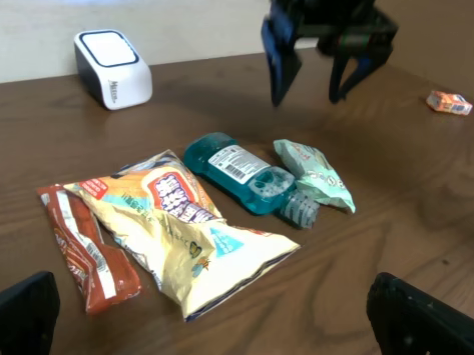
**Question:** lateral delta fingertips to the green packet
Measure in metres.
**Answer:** Right by 0.129 m

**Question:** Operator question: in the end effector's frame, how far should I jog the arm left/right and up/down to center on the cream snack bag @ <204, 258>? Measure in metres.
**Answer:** Left by 0.004 m, down by 0.091 m

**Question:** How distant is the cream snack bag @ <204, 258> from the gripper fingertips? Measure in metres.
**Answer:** 0.152 m

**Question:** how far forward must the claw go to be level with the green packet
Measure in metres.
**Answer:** 0.265 m

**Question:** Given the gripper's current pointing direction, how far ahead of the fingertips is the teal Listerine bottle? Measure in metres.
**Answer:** 0.255 m

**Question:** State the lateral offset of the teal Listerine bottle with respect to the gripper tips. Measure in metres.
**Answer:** Right by 0.055 m

